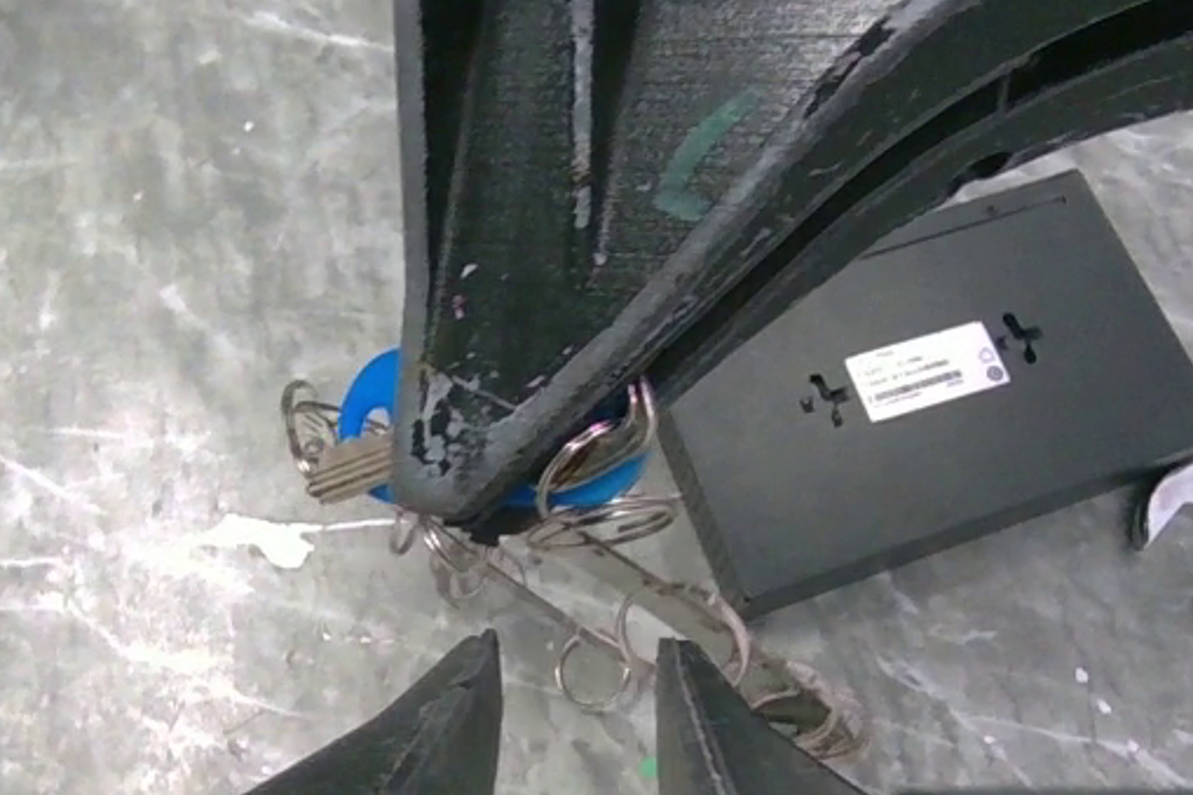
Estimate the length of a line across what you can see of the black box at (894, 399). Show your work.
True size ~ 16.0 cm
Edges: (677, 482), (1155, 301)
Size in pixels = sqrt((1155 - 677)**2 + (482 - 301)**2) = 511 px
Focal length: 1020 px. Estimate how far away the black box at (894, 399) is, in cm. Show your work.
Distance from the camera = focal length * true size / size in pixels = 1020 * 16.0 / 511 = 31.9 cm
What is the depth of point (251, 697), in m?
0.289
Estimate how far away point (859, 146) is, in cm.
10.8
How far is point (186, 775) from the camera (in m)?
0.282
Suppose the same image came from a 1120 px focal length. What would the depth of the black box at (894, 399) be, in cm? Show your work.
Distance from the camera = focal length * true size / size in pixels = 1120 * 16.0 / 511 = 35.1 cm
